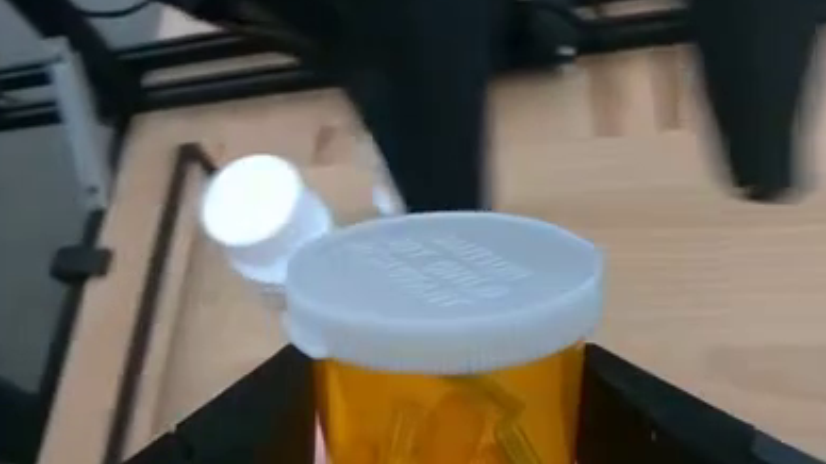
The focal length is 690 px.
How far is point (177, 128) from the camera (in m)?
0.658
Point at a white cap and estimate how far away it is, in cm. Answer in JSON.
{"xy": [439, 292], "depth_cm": 8.9}
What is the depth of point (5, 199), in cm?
187.3
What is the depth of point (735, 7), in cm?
8.3
